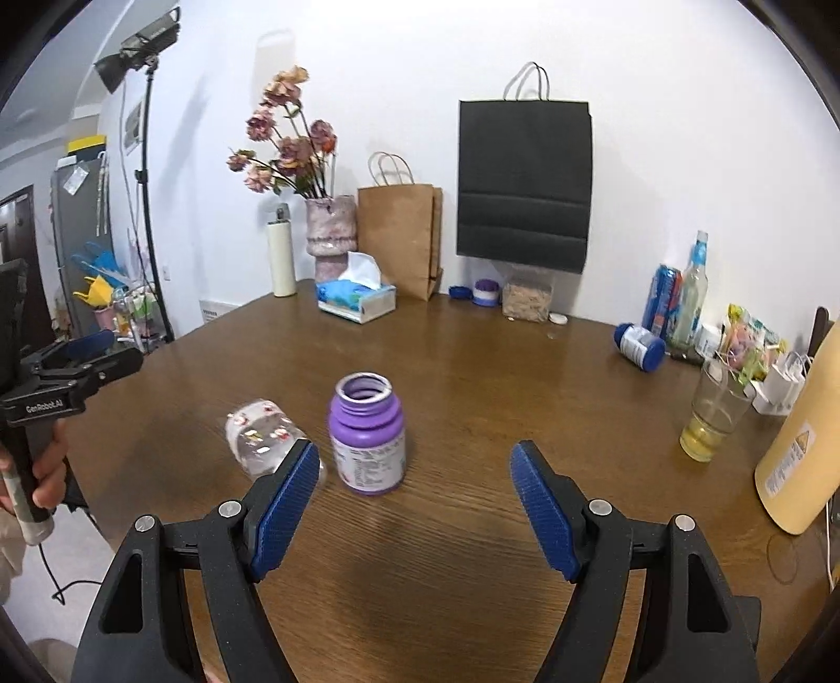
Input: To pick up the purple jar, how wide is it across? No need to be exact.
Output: ~2 inches.
